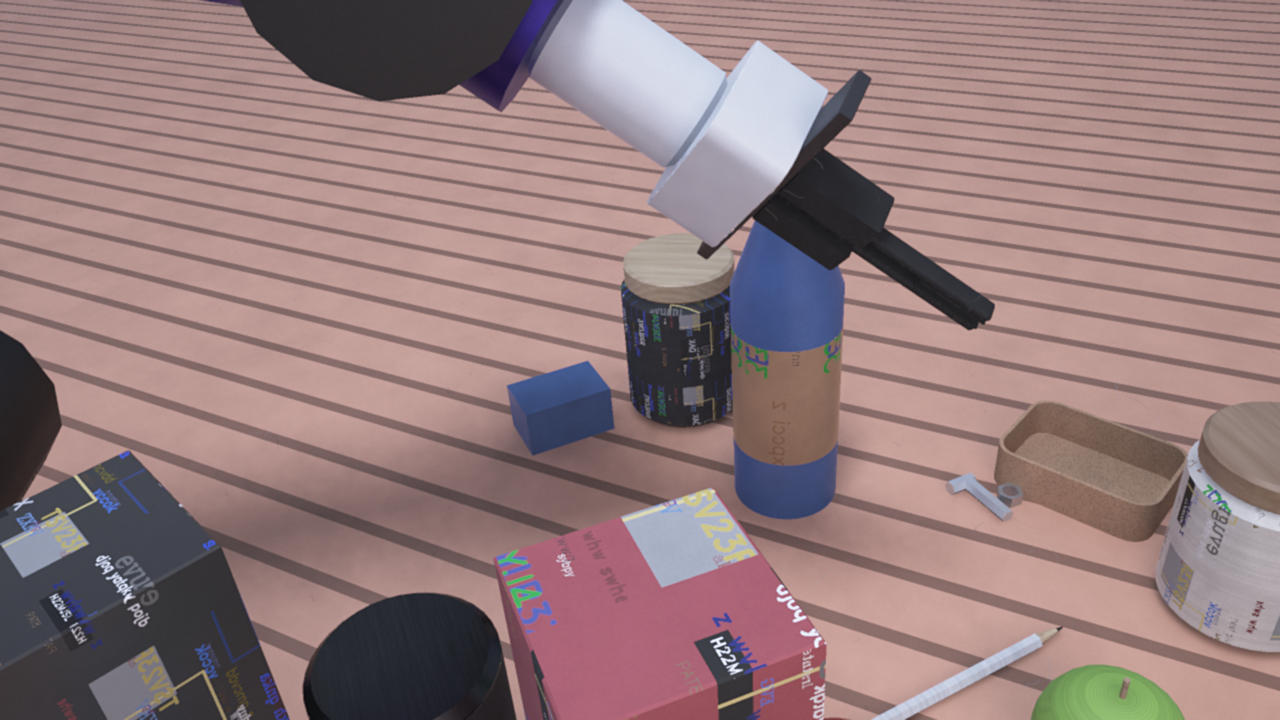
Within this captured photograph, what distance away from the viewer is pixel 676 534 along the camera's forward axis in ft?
0.98

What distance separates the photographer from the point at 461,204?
3.256 ft

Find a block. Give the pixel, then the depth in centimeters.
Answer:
(561,407), 65.0 centimeters

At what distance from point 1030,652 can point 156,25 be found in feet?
5.44

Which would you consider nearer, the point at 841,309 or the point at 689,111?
the point at 689,111

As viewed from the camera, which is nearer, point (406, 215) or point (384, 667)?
point (384, 667)

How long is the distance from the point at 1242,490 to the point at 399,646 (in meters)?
0.37

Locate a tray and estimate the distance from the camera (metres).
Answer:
(1094, 463), 0.611 metres

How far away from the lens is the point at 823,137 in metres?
0.37

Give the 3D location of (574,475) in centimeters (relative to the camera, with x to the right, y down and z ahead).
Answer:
(-4.1, 7.2, 63.9)

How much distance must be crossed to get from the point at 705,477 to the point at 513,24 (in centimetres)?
34.0

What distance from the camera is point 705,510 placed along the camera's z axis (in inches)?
12.04

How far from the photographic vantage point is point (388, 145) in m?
1.14

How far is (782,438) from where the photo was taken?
22.09 inches

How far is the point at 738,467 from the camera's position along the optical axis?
0.60 m

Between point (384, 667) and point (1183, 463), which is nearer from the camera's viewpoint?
point (384, 667)

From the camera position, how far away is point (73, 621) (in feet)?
0.93

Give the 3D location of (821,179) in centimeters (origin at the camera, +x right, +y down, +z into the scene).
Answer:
(7.0, -7.0, 40.0)

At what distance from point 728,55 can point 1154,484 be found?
0.89m
